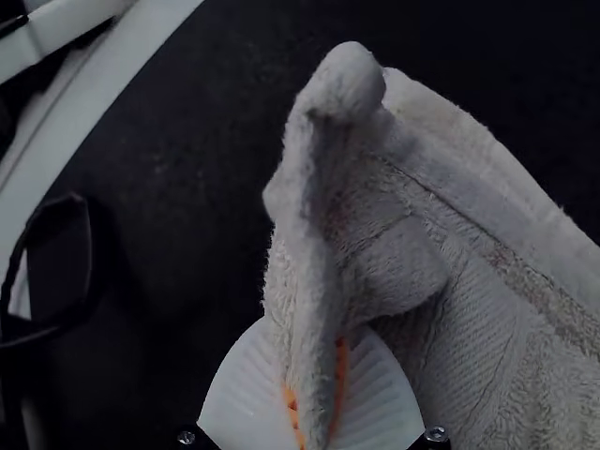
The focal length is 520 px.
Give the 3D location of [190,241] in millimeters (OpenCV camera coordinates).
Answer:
(-66, 4, 290)

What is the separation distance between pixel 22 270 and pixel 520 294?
0.484 m

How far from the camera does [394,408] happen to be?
10.8 centimetres

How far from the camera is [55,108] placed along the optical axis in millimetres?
590

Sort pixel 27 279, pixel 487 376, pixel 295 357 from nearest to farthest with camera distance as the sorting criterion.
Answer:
1. pixel 295 357
2. pixel 487 376
3. pixel 27 279

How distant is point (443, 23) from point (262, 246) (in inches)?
5.71

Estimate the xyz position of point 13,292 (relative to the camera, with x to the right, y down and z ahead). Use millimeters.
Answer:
(-318, 62, 474)

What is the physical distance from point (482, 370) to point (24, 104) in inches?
31.92

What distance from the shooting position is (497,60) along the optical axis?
0.206 meters

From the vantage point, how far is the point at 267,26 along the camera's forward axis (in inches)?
12.48

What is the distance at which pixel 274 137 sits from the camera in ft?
0.906

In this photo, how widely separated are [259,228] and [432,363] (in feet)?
0.437

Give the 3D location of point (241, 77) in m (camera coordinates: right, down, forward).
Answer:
(-0.041, -0.100, 0.314)

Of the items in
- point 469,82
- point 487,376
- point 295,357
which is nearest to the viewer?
point 295,357

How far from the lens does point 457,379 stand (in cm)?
14.7

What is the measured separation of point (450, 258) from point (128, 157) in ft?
0.931

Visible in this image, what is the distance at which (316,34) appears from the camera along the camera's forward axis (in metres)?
0.284

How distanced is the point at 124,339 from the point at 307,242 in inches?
8.83

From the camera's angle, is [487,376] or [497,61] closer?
[487,376]

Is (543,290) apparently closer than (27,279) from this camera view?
Yes

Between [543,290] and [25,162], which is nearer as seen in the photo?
[543,290]

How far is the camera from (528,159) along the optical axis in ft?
0.607

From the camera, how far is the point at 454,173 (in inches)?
6.46
